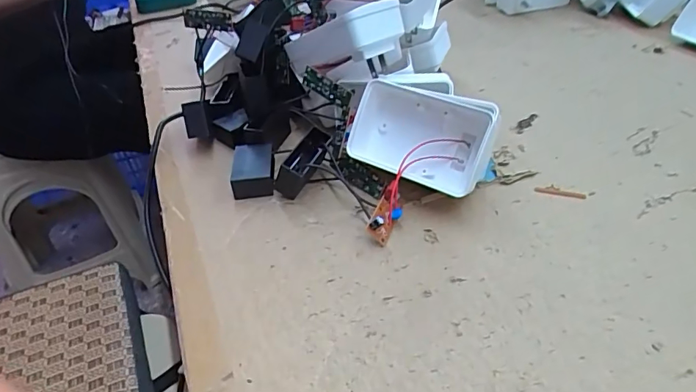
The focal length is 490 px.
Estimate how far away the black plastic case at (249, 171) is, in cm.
36.8
